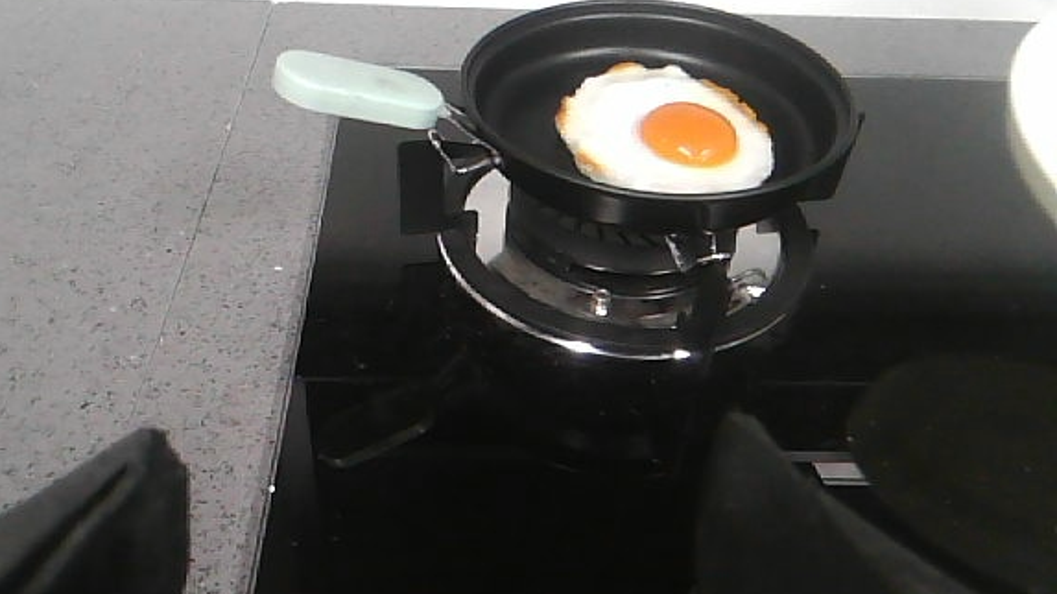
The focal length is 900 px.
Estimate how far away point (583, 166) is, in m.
0.372
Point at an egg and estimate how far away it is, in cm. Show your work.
Pixel: (661, 130)
Opposite edges: (555, 123), (767, 133)
Size in pixels = √((767 - 555)² + (133 - 123)²) = 212 px
Actual size ≈ 9.1 cm
Distance from the camera = focal length × actual size / size in pixels = 900 × 9.1 / 212 = 38.6 cm
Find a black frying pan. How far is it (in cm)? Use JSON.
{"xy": [534, 59], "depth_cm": 43.7}
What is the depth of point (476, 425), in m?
0.356
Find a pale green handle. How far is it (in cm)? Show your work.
Pixel: (329, 83)
Opposite edges: (273, 73), (445, 107)
Size in pixels = √((445 - 273)² + (107 - 73)²) = 175 px
Actual size ≈ 6.5 cm
Distance from the camera = focal length × actual size / size in pixels = 900 × 6.5 / 175 = 33.4 cm
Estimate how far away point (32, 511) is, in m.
0.084
